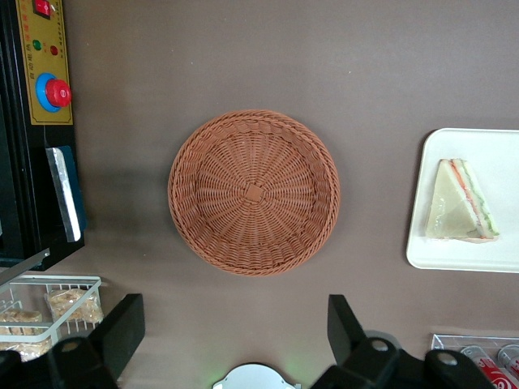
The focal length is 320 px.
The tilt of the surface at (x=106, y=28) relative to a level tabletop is 0 deg.
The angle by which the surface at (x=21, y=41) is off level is 89 deg.
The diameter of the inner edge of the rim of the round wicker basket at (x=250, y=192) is 26.8cm.
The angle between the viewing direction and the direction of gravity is 15 deg.
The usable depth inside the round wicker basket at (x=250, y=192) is 4.6cm.
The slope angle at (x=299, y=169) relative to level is 2 deg.
